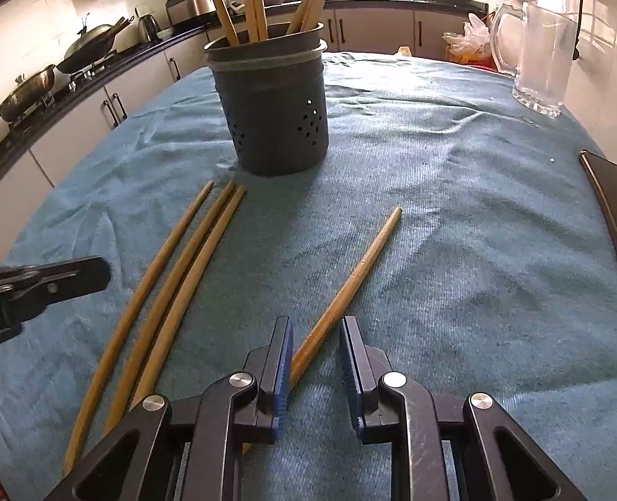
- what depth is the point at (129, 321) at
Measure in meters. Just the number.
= 0.14
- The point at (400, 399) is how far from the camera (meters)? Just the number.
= 0.07
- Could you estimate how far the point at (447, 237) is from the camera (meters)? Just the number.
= 0.15
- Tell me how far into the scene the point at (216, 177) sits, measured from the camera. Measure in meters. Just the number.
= 0.22
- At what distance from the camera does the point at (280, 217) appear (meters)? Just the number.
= 0.18
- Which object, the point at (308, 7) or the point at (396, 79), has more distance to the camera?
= point at (396, 79)
